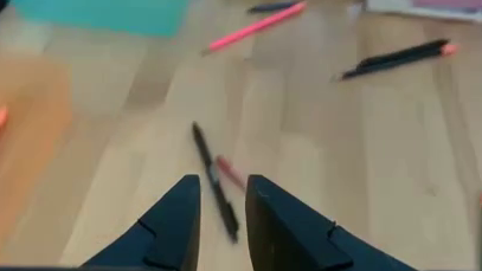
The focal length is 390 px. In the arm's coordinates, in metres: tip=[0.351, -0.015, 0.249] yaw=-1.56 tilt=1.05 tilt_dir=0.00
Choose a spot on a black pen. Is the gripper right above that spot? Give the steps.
Black pen: at (211, 168)
Spot straight below the gripper: below the picture
Gap right in the picture ≈ 0.016 m
Gap up in the picture ≈ 0.174 m
Picture right, in the arm's axes = (cos(yaw), sin(yaw)) = (cos(-1.56), sin(-1.56)) = (0.011, -1.000)
Picture up, in the arm's axes = (-sin(yaw), cos(yaw)) = (1.000, 0.011)
Move = gap right · picture right + gap up · picture up = 0.016 · (0.011, -1.000) + 0.174 · (1.000, 0.011) = (0.174, -0.014) m
New position = tip + move = (0.351, -0.015) + (0.174, -0.014) = (0.525, -0.029) m
Length of the move = √(0.174² + (-0.014)²) = 0.175 m
Lined up (within 0.02 m)? 0.175 ≥ 0.02, so no
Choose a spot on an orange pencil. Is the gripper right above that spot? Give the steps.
Orange pencil: at (0, 120)
Spot straight below the gripper: below the picture
Gap right in the picture ≈ -0.228 m
Gap up in the picture ≈ 0.241 m
Picture right, in the arm's axes = (cos(yaw), sin(yaw)) = (cos(-1.56), sin(-1.56)) = (0.011, -1.000)
Picture up, in the arm's axes = (-sin(yaw), cos(yaw)) = (1.000, 0.011)
Move = gap right · picture right + gap up · picture up = -0.228 · (0.011, -1.000) + 0.241 · (1.000, 0.011) = (0.238, 0.231) m
New position = tip + move = (0.351, -0.015) + (0.238, 0.231) = (0.589, 0.216) m
Length of the move = √(0.238² + 0.231²) = 0.332 m
Lined up (within 0.02 m)? 0.332 ≥ 0.02, so no
